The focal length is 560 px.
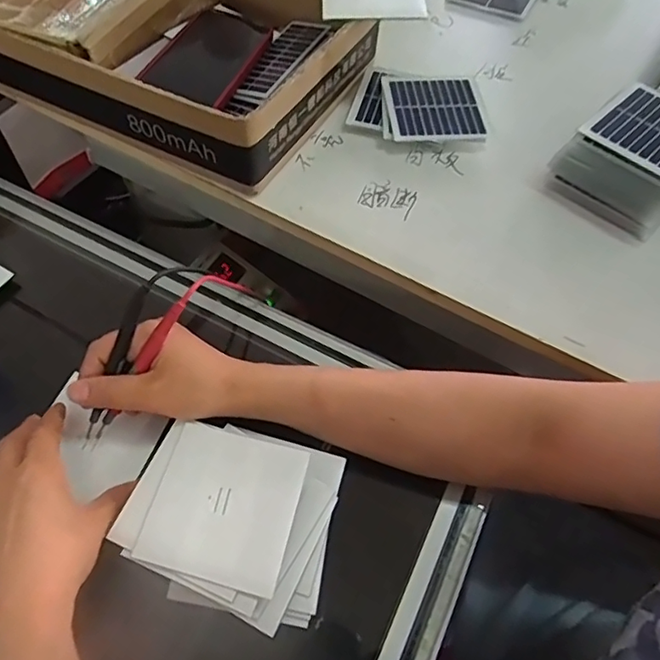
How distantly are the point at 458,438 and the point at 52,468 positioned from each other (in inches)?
10.09

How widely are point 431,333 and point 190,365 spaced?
0.888 feet

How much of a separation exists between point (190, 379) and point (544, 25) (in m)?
0.538

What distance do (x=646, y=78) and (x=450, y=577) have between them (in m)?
0.484

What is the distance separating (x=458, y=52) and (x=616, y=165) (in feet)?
0.890

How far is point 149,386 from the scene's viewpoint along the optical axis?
1.219 feet

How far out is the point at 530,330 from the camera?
1.787 ft

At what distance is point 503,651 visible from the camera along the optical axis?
505 mm

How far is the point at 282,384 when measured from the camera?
0.373 m

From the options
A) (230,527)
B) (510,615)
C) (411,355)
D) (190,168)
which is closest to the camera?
(230,527)

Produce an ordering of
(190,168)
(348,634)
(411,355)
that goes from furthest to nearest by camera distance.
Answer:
(348,634), (411,355), (190,168)

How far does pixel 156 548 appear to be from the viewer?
0.337m

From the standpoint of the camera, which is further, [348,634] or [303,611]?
[348,634]

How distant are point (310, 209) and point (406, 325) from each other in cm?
17.6

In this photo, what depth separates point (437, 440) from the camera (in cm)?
36.9

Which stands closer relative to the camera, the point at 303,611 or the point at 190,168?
the point at 303,611

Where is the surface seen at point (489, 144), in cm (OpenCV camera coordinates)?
(13.8, -16.3, 49.1)

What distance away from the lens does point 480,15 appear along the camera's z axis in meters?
0.606

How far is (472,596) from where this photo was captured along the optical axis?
55.3cm

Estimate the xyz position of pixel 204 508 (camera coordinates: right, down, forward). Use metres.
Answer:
(-0.079, 0.111, 0.350)

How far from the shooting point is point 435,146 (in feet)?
1.632

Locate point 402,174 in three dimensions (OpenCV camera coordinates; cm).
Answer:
(6.2, -13.4, 48.2)

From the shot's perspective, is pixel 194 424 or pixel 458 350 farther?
pixel 458 350
